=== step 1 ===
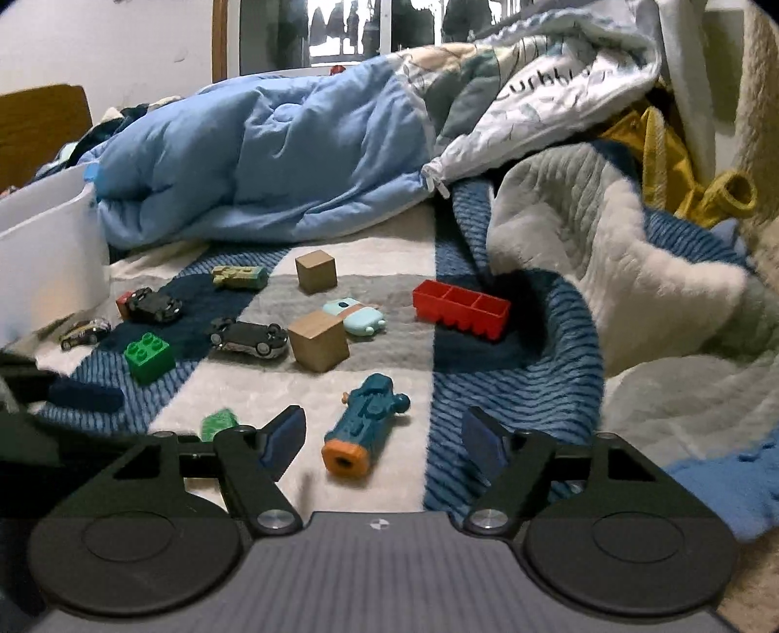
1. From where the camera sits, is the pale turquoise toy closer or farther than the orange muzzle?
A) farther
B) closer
A
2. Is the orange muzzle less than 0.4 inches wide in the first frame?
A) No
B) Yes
A
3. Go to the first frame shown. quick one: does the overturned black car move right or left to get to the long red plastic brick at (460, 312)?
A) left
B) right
B
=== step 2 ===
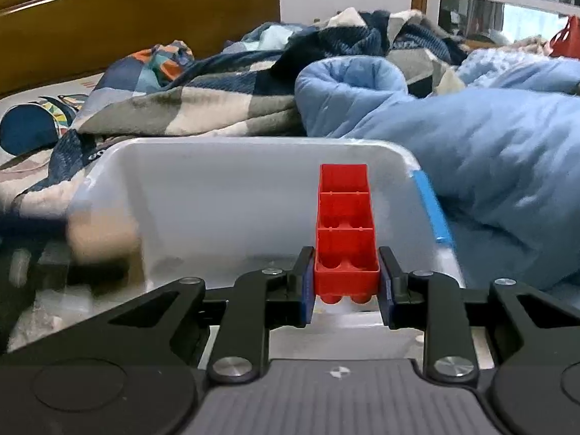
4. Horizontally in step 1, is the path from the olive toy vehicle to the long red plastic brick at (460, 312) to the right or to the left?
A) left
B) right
B
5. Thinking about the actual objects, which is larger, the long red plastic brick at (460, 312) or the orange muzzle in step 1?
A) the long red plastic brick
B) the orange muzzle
A
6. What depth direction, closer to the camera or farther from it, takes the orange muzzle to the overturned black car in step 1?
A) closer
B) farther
B
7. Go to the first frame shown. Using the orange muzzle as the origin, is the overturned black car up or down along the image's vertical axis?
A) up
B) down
A
